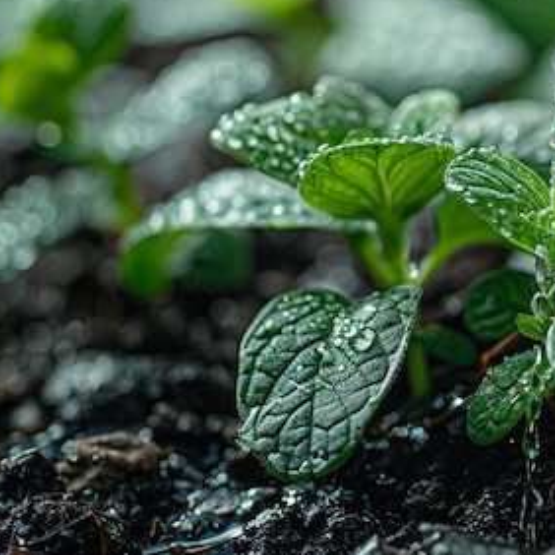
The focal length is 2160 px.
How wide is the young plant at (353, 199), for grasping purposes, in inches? That'd be about 2.5 in.
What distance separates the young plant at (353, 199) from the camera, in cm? I'd say 38.2 cm.
